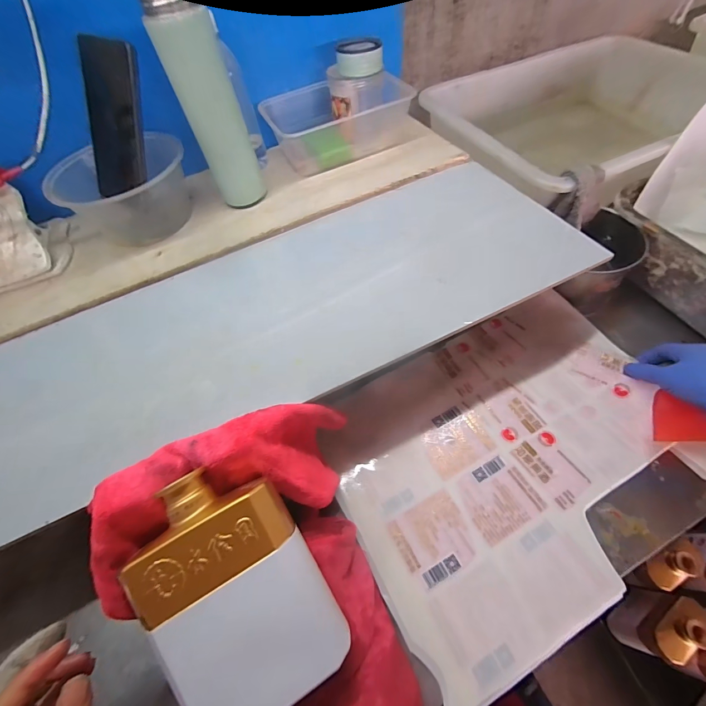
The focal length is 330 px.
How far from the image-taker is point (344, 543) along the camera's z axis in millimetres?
323

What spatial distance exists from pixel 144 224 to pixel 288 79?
0.308m

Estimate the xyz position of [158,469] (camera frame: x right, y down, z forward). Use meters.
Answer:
(-0.153, 0.092, 0.258)

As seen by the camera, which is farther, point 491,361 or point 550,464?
point 491,361

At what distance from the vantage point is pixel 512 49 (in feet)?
2.072

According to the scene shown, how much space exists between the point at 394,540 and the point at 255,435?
186 mm

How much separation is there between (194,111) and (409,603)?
0.562 m

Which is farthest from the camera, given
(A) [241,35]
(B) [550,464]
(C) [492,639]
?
(A) [241,35]

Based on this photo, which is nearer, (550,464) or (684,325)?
(550,464)

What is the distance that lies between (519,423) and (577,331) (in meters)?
0.156

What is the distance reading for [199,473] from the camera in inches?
9.90

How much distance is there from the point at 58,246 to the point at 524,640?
668 millimetres

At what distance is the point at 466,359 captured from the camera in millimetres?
436

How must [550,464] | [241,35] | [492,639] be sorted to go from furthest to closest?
[241,35], [550,464], [492,639]

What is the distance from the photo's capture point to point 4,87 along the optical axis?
0.361 meters

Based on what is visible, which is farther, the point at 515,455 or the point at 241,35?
the point at 241,35

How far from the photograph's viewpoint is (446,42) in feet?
1.795

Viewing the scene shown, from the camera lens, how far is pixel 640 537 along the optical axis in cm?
31.4

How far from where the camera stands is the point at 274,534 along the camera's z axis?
0.236m

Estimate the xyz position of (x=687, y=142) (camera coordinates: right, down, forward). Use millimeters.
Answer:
(453, -285, 442)

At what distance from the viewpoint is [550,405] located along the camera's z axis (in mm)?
397

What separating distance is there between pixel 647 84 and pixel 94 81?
3.112ft

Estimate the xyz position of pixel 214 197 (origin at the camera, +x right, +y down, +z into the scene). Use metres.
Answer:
(-0.204, -0.228, 0.480)
